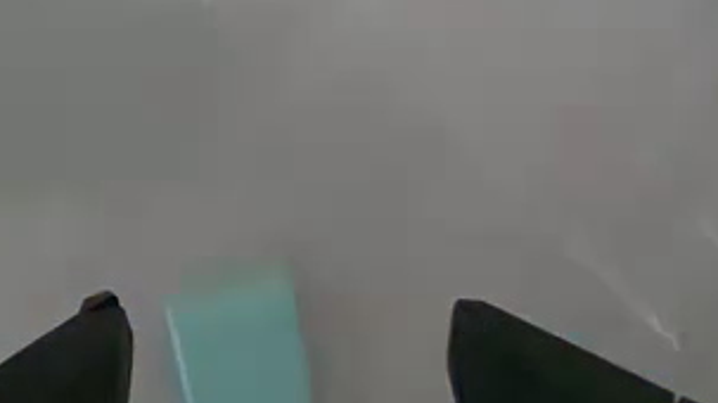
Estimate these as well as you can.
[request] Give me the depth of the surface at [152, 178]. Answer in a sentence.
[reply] The distance between the camera and the surface at [152, 178] comes out to 17.6 cm.
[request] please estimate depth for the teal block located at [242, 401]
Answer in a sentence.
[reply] Looking through the camera, the teal block located at [242, 401] is about 19.0 cm away.
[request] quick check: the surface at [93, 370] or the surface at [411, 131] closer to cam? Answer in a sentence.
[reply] Out of the surface at [93, 370] and the surface at [411, 131], closest to the camera is the surface at [93, 370].
